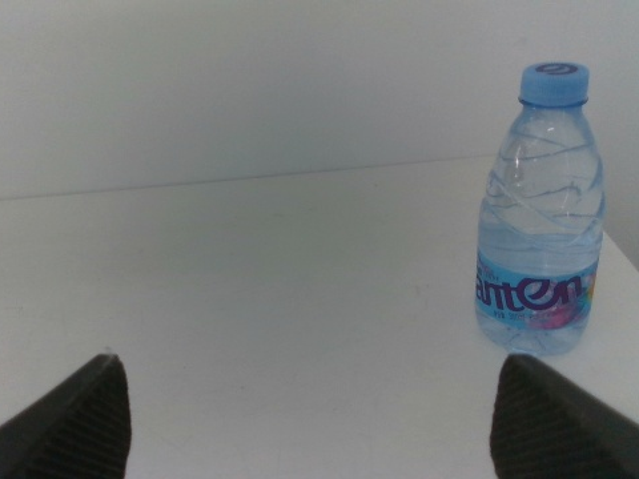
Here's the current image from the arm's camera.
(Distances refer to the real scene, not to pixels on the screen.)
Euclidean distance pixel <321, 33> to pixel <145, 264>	26.9 cm
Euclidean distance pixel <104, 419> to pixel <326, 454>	23.0 cm
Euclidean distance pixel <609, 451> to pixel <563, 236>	25.4 cm
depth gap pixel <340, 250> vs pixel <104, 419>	38.8 cm
